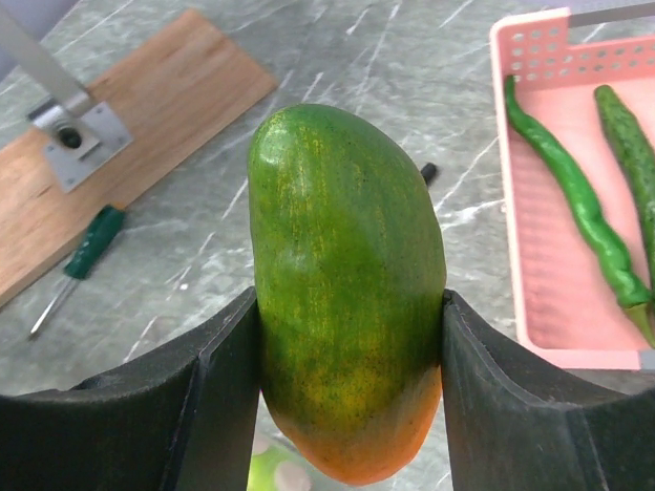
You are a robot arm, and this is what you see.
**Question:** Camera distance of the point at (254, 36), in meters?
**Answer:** Looks like 0.602 m.

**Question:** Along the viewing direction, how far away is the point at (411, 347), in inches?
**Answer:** Close to 4.8 in.

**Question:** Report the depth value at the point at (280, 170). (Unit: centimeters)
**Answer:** Approximately 11.3 cm.

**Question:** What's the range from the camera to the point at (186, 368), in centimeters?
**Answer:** Maybe 8.3 cm.

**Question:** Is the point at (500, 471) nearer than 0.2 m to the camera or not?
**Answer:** yes

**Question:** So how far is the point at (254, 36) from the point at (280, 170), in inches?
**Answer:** ~22.0 in

